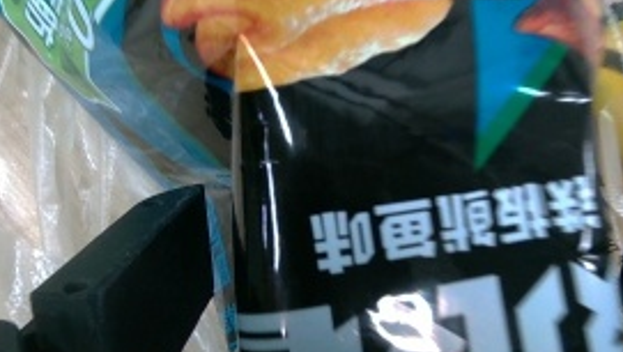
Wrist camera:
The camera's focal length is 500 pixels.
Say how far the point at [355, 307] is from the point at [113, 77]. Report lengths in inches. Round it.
2 inches

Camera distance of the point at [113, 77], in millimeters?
86 millimeters

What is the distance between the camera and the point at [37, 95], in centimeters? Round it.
15 centimeters

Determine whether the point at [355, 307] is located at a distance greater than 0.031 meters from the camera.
yes

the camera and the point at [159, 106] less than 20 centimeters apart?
yes

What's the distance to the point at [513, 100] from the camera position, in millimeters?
58 millimeters

